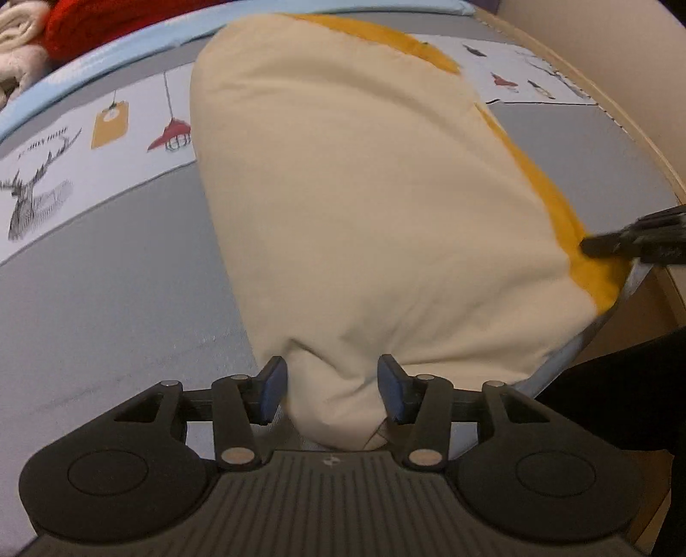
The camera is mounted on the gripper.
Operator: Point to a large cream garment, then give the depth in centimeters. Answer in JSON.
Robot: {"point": [365, 193], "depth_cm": 19}
